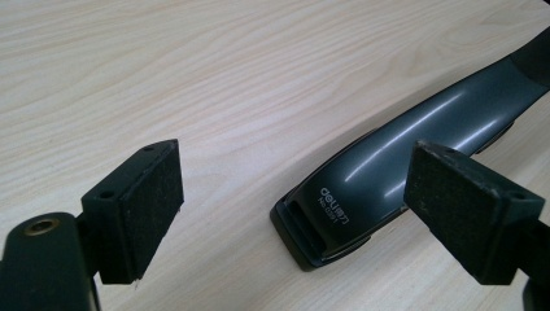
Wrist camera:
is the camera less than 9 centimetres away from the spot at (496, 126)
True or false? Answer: false
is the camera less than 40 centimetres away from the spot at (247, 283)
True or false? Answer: true
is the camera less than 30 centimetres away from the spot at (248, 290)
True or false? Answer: true
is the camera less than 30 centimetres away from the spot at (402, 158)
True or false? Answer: true
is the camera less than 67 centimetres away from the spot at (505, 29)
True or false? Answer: true
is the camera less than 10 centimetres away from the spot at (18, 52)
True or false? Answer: false
